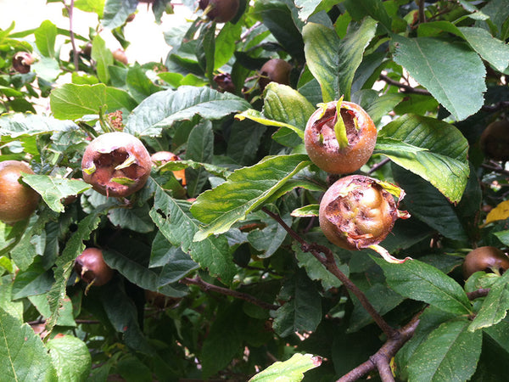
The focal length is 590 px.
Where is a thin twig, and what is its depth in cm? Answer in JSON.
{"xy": [334, 272], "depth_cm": 30.6}
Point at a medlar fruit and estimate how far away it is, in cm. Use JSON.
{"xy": [359, 211], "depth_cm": 25.7}
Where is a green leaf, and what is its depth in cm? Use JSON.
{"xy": [181, 109], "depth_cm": 37.4}
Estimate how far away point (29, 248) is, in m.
0.377
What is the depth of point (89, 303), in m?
0.422
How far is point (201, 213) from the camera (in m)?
0.284
